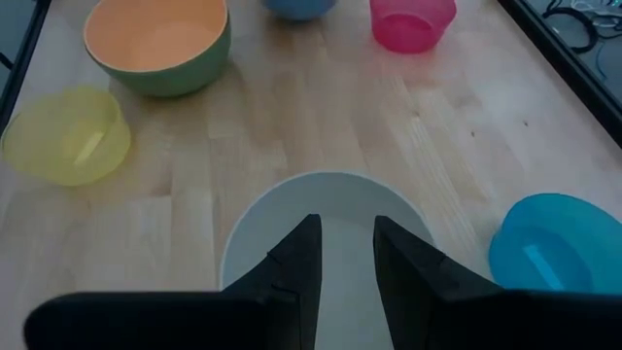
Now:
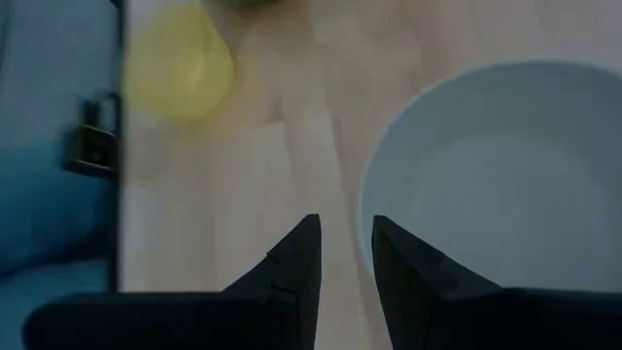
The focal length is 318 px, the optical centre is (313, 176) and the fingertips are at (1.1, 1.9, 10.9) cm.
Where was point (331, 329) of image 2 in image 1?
out of view
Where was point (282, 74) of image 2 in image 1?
[175, 158]
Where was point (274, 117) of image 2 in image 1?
[161, 191]
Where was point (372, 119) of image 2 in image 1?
[246, 201]
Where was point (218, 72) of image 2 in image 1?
[114, 148]
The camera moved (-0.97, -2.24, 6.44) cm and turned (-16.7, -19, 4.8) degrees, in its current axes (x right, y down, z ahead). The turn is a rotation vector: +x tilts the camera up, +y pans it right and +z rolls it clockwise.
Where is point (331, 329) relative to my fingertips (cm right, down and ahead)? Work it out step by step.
In image 1: out of view, so can't triangulate
Depth by eye ≈ 24.1 cm
Right of the camera = (x - centre x) * depth / focal length = (331 - 313) * 24.1 / 318 = 1.4 cm
Down from the camera = (y - centre y) * depth / focal length = (329 - 176) * 24.1 / 318 = 11.6 cm
From the fingertips = (right, down, depth) - fingertips = (1.4, 11.6, 24.1) - (1.1, 1.9, 10.9) = (0.3, 9.7, 13.2) cm
Between the fingers? no
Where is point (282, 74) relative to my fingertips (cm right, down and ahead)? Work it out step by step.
In image 1: (175, 158)
Lens distortion: small
With the camera's turn undone = (175, 158) rotated by (16.7, 19, -4.8) degrees = (280, 73)
Shift in x = 280 - 282 = -2 px, too small to triangulate
Depth by eye ≈ 30.9 cm
Right of the camera = (x - centre x) * depth / focal length = (282 - 313) * 30.9 / 318 = -3.0 cm
Down from the camera = (y - centre y) * depth / focal length = (74 - 176) * 30.9 / 318 = -9.9 cm
From the fingertips = (right, down, depth) - fingertips = (-3.0, -9.9, 30.9) - (1.1, 1.9, 10.9) = (-4.1, -11.8, 20.0) cm
Between the fingers? no
